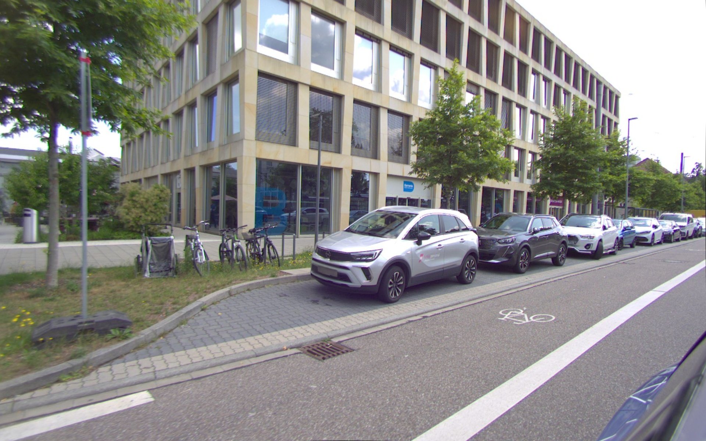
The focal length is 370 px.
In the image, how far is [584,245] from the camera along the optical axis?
13.1 meters

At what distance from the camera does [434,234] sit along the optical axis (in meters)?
7.17

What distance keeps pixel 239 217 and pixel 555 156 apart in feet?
62.9

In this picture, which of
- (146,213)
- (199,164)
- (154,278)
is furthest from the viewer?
(199,164)

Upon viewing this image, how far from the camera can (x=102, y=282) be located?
23.7 ft

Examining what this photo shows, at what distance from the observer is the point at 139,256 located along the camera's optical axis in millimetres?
7929

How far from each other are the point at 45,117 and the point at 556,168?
25.1m

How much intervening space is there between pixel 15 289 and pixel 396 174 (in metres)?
18.6

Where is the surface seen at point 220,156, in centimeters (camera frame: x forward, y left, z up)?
(1744, 610, 275)

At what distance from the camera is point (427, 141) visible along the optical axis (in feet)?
49.0

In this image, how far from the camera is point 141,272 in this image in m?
7.76

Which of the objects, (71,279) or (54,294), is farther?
(71,279)

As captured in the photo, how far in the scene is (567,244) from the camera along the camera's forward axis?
11485mm

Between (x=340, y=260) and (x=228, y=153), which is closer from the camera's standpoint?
(x=340, y=260)

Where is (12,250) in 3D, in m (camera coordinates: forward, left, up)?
(10.65, 9.79, -0.95)

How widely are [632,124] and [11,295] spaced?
35.2 metres

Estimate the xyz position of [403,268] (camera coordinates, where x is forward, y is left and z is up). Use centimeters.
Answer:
(660, -99, -91)

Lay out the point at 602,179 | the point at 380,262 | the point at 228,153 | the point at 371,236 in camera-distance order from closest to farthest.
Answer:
the point at 380,262 < the point at 371,236 < the point at 228,153 < the point at 602,179

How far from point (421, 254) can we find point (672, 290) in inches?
220

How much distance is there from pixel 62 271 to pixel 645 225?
26.1 meters

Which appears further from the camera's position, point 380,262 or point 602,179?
point 602,179

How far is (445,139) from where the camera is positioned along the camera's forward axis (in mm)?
15381

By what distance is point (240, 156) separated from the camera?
1570cm
